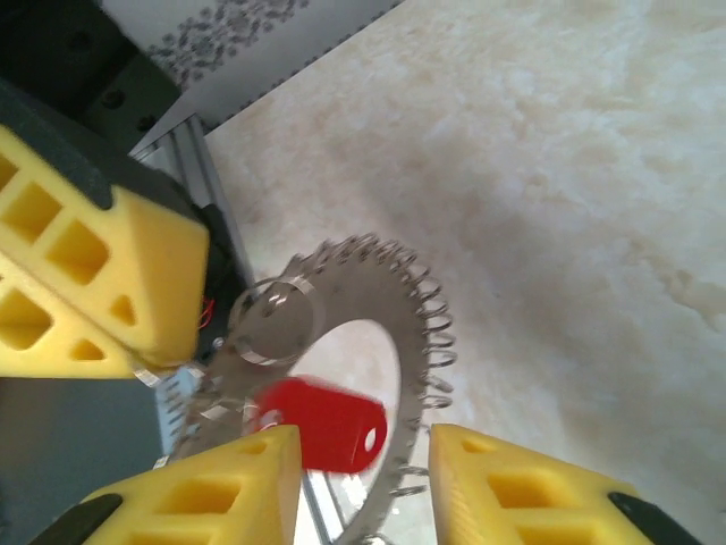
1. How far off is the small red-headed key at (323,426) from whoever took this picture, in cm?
Somewhere near 11.6cm.
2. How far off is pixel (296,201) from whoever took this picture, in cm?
Somewhere near 47.3cm.
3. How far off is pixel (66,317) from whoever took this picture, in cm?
Somewhere near 9.2cm.
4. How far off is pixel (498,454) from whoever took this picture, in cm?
Somewhere near 7.5cm.
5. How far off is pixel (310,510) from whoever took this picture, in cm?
Somewhere near 30.8cm.
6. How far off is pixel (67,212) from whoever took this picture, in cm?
Somewhere near 8.9cm.
